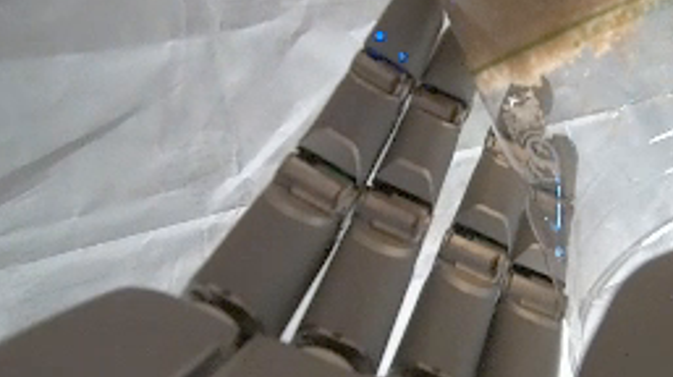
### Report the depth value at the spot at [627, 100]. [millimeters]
92 mm or so.

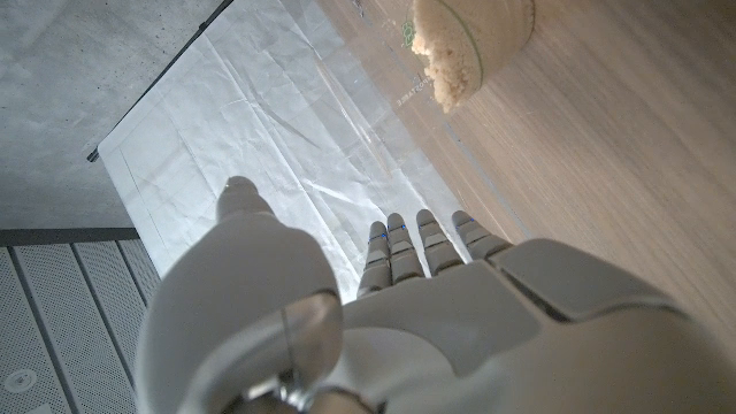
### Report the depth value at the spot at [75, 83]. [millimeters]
836 mm or so.

